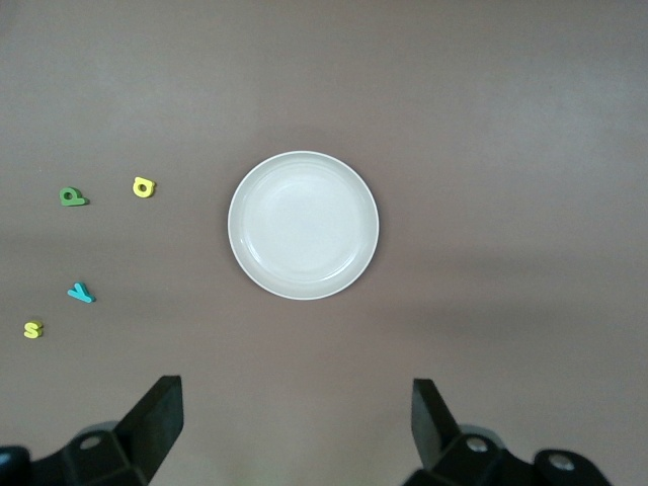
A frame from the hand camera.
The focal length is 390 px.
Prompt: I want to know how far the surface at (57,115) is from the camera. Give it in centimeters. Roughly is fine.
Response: Around 51 cm.

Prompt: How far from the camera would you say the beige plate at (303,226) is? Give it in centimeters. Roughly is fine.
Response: Around 54 cm.

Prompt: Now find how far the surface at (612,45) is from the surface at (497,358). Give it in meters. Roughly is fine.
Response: Around 0.44 m.

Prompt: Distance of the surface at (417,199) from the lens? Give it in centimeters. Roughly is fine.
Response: Around 53 cm.

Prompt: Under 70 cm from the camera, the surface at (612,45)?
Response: Yes.

